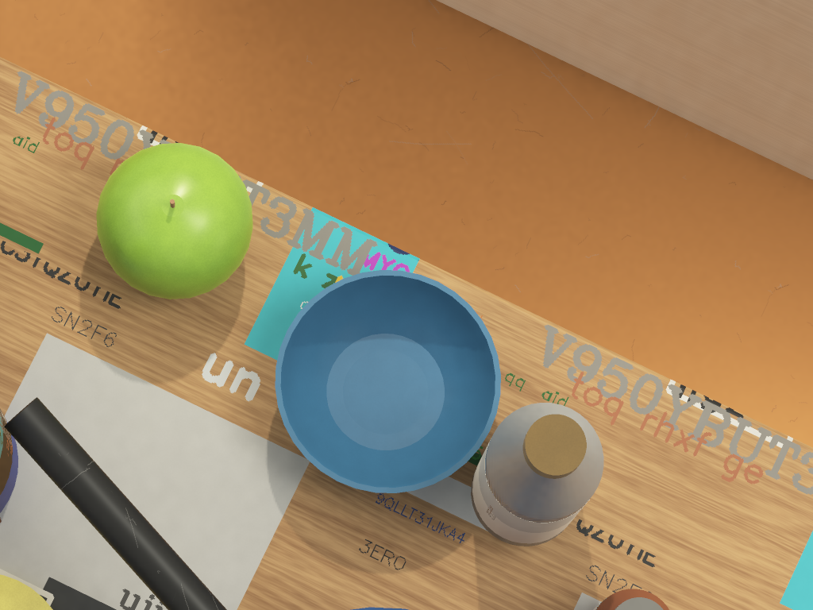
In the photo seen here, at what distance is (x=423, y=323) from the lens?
5.630 feet

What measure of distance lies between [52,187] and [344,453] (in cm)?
21.9

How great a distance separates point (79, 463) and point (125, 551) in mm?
50

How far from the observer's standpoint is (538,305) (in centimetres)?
242.2

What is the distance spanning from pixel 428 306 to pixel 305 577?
160mm

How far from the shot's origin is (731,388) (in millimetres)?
2417

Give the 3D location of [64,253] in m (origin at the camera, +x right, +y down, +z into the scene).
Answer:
(-0.187, -0.028, 1.727)

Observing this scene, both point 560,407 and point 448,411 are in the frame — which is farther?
point 448,411

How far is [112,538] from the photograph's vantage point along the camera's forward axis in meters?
1.57

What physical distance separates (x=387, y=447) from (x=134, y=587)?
15.6 centimetres

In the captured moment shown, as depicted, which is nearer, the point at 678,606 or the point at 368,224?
the point at 678,606

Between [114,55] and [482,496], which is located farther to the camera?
[114,55]

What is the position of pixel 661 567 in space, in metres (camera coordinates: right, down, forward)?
(0.138, 0.142, 1.710)

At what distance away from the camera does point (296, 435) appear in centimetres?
167.3

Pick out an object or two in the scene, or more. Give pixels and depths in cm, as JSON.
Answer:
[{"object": "bottle", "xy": [537, 473], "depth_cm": 154.0}]

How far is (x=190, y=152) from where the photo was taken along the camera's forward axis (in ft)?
5.50

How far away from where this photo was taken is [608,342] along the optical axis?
2419mm

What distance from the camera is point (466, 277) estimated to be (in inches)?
95.43
